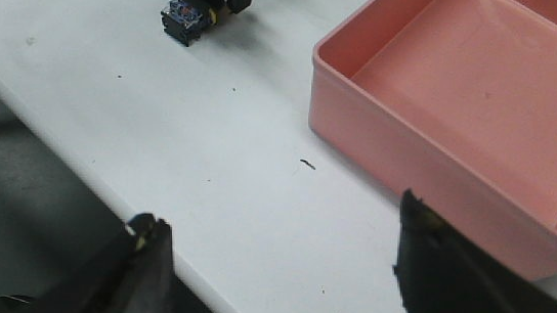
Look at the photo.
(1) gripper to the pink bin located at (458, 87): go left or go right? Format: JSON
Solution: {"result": "right"}
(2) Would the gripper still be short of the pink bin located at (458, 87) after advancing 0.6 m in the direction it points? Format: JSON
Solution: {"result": false}
